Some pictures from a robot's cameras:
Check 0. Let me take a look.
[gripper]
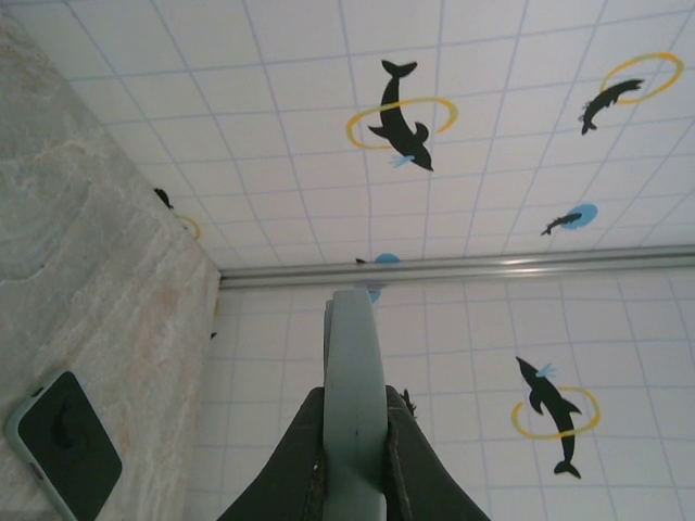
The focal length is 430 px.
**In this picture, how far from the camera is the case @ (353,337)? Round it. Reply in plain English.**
0.10 m or so.

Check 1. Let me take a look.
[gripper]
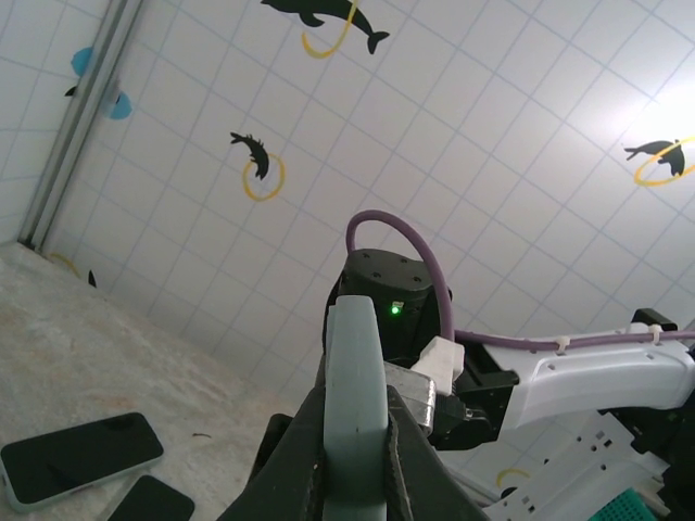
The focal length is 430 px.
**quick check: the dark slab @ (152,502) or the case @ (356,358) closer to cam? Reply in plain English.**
The closer one is the case.

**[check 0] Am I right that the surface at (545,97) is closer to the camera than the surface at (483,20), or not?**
No

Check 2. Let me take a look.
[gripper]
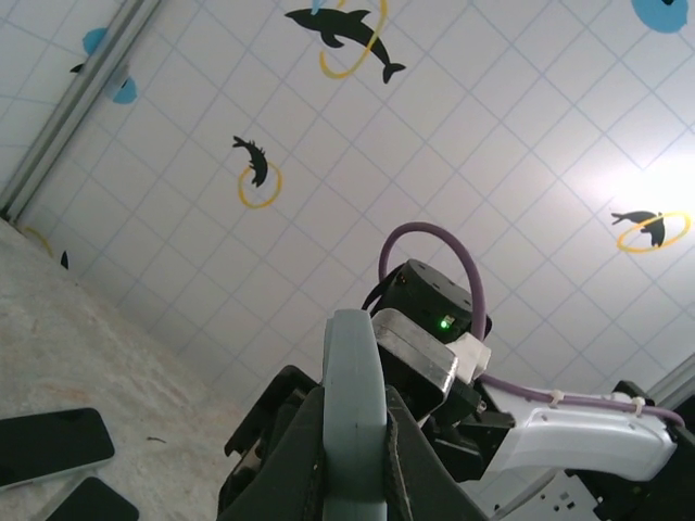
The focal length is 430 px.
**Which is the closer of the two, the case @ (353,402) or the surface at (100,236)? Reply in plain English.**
The case @ (353,402) is nearer the lens.

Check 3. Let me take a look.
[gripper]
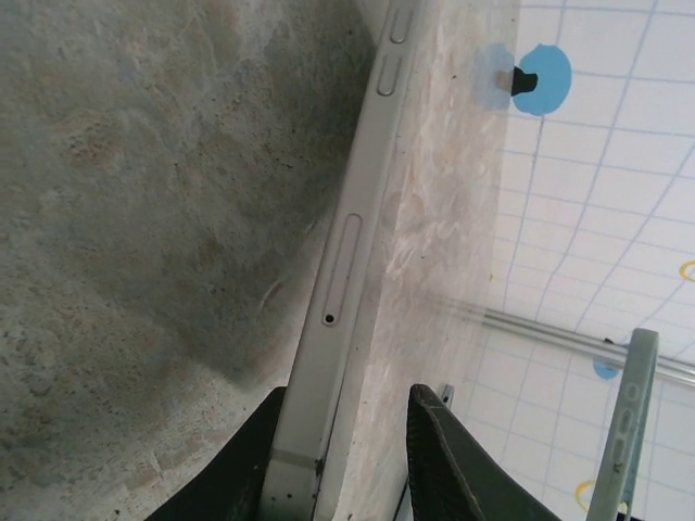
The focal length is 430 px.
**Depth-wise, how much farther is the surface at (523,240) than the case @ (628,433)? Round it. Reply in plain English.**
My estimate is 0.51 m.

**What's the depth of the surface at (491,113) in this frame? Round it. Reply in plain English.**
Estimated at 0.37 m.

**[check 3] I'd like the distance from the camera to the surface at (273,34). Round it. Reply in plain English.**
It's roughly 0.09 m from the lens.

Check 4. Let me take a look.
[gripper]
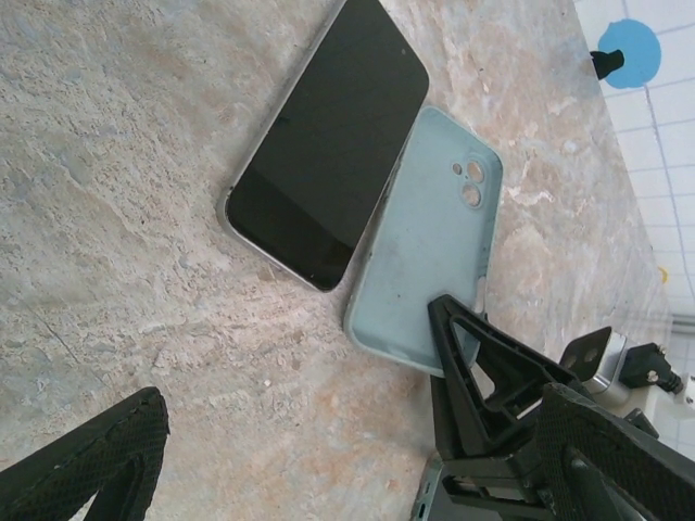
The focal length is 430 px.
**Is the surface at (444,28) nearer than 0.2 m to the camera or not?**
No

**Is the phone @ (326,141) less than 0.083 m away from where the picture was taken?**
No

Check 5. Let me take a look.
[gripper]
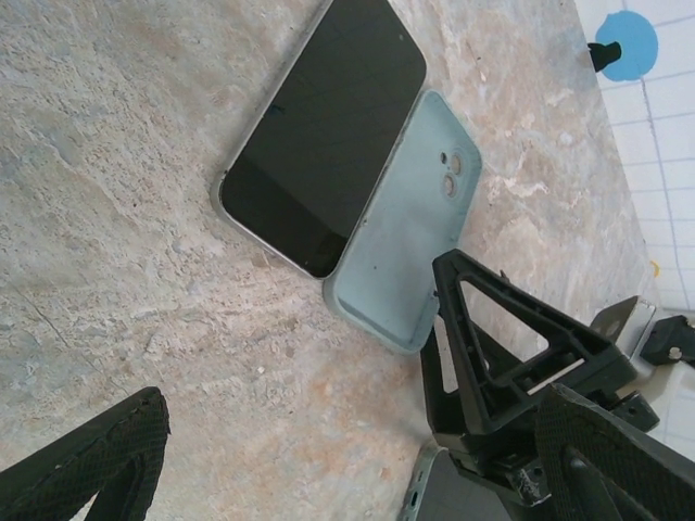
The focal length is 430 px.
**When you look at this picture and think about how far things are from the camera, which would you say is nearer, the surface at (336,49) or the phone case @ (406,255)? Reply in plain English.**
Looks like the surface at (336,49).

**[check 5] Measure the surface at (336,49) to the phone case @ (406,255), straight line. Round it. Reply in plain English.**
About 0.12 m.

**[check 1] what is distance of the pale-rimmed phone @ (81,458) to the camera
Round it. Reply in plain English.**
Roughly 0.44 m from the viewpoint.

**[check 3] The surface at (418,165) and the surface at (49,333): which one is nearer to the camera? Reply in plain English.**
The surface at (49,333), I think.

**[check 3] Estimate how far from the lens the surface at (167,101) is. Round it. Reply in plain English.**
Estimated at 0.07 m.

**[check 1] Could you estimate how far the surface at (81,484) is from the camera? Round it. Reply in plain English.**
The camera is 0.41 m from the surface at (81,484).

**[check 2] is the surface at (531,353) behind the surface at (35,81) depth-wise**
Yes

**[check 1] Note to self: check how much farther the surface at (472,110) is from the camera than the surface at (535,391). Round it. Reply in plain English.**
Roughly 0.33 m.

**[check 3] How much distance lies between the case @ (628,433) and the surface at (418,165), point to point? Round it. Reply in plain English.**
About 0.16 m.

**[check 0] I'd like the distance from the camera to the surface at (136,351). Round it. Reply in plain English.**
Roughly 0.51 m.

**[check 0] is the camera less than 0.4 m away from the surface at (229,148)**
No

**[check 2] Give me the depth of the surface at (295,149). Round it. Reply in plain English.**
About 0.67 m.

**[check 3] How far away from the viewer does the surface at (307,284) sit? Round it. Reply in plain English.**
I'd estimate 0.14 m.

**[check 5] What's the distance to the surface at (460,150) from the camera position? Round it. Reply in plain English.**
Somewhere near 0.29 m.

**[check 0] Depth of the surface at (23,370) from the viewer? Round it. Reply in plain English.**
Maybe 0.35 m.

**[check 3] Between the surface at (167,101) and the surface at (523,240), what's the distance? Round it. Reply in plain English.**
Roughly 0.72 m in a straight line.

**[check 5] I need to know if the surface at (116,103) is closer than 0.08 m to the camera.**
No

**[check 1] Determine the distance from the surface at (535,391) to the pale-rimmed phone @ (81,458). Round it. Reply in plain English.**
0.45 m

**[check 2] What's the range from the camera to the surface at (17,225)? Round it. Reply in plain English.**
Around 0.71 m.

